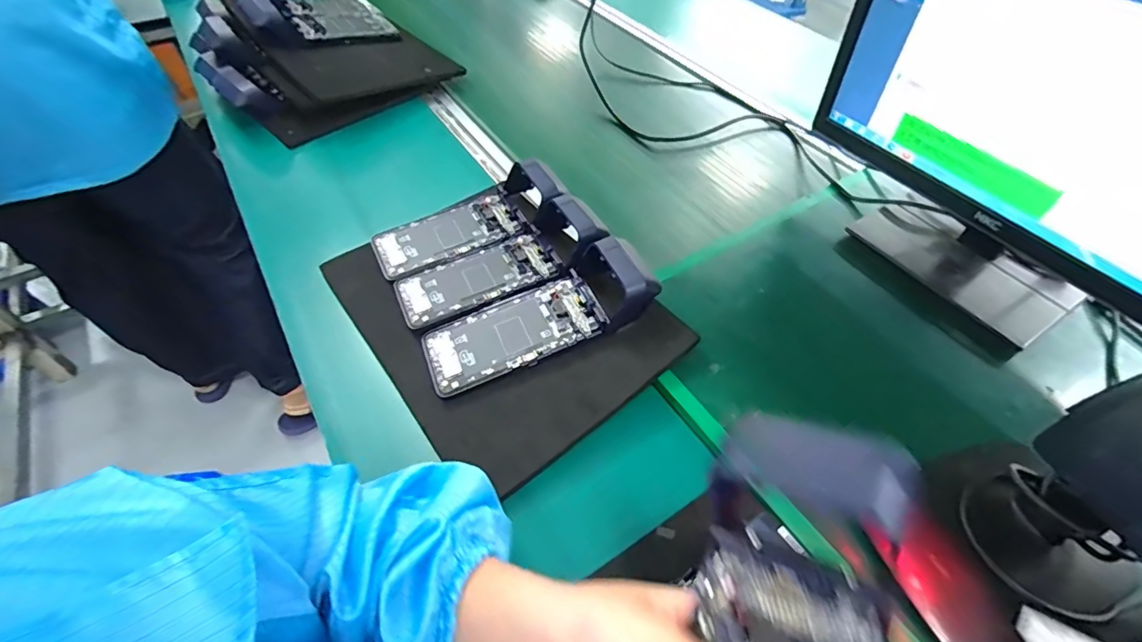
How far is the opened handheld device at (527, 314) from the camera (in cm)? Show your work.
Edges: (430, 377), (644, 264)
Physical size ≈ 23.2 cm
Size in pixels = √((644 - 430)² + (377 - 264)²) = 242 px
Focal length ≈ 500 px
Depth = focal length · physical size / size in pixels = 500 · 23.2 / 242 = 47.9 cm
